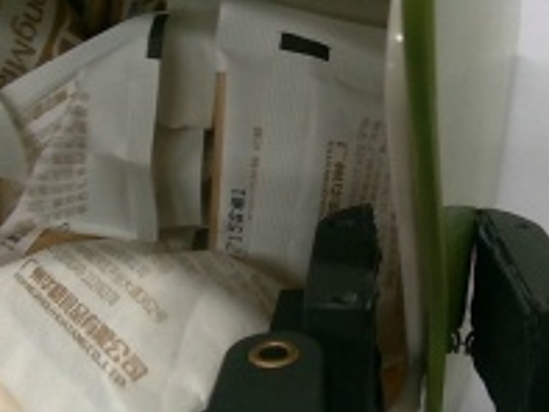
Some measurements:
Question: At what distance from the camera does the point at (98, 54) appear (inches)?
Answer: It's roughly 4.7 inches from the lens.

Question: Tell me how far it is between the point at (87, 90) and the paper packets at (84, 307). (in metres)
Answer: Roughly 0.040 metres.

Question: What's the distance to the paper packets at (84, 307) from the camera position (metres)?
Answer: Somewhere near 0.101 metres.

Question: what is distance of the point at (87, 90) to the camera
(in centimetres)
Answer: 11.7 centimetres from the camera.

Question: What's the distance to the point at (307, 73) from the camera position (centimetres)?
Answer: Roughly 10.8 centimetres from the viewpoint.

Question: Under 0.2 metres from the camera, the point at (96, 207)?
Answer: Yes.

